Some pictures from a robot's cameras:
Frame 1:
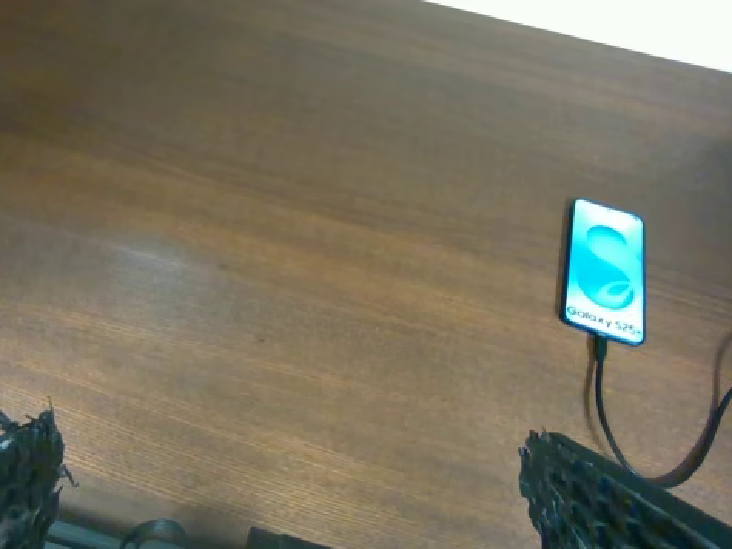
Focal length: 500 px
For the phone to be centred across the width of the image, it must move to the left.
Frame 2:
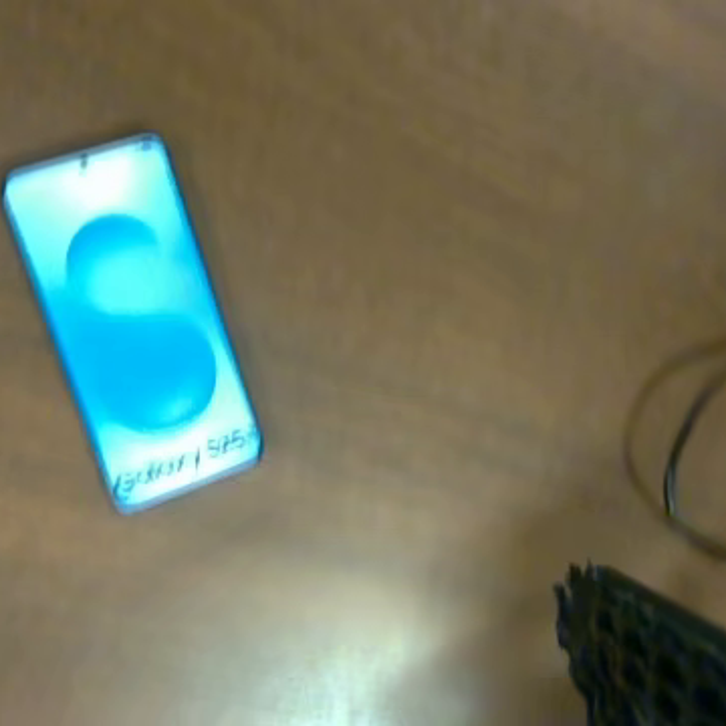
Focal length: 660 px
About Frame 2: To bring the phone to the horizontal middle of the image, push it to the right.
